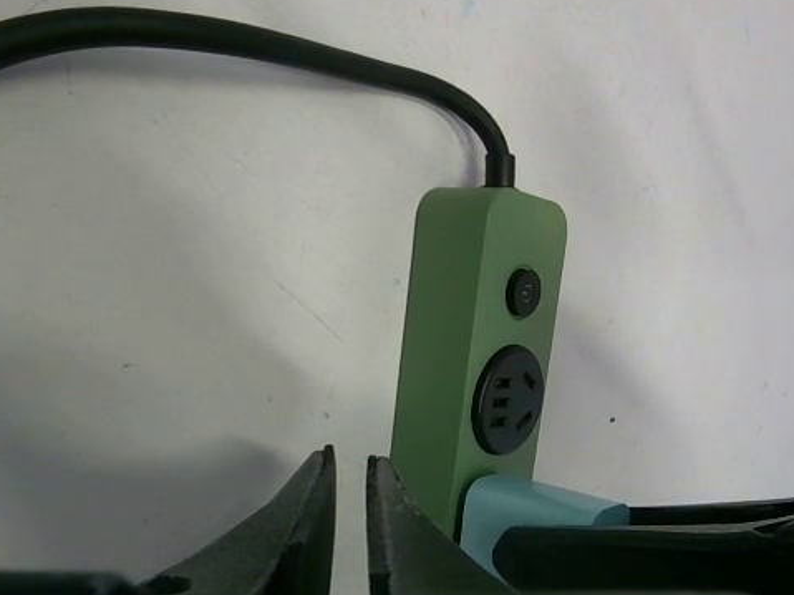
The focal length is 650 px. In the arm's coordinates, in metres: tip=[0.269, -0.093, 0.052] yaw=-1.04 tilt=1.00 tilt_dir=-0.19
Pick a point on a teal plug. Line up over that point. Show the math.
Teal plug: pixel (537, 511)
Where the gripper would land: (244, 431)
Gap right in the image: about 0.061 m
Gap up in the image: about -0.024 m
Image right, in the arm's axes = (cos(yaw), sin(yaw)) = (cos(-1.04), sin(-1.04)) = (0.506, -0.862)
Image up, in the arm's axes = (-sin(yaw), cos(yaw)) = (0.862, 0.506)
Move = gap right * image right + gap up * image up = 0.061 * (0.506, -0.862) + (-0.024) * (0.862, 0.506) = (0.010, -0.065) m
Goal = tip + move = (0.269, -0.093) + (0.010, -0.065) = (0.279, -0.158) m
Length of the move = sqrt(0.010^2 + (-0.065)^2) = 0.066 m
Lined up already (within 0.02 m)? 0.066 >= 0.02, so no
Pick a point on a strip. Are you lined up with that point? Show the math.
Strip: pixel (488, 287)
Where the gripper would land: (244, 431)
Gap right in the image: about 0.064 m
Gap up in the image: about 0.039 m
Image right, in the arm's axes = (cos(yaw), sin(yaw)) = (cos(-1.04), sin(-1.04)) = (0.506, -0.862)
Image up, in the arm's axes = (-sin(yaw), cos(yaw)) = (0.862, 0.506)
Move = gap right * image right + gap up * image up = 0.064 * (0.506, -0.862) + 0.039 * (0.862, 0.506) = (0.066, -0.035) m
Goal = tip + move = (0.269, -0.093) + (0.066, -0.035) = (0.335, -0.128) m
Length of the move = sqrt(0.066^2 + (-0.035)^2) = 0.075 m
Lined up (within 0.02 m)? 0.075 >= 0.02, so no
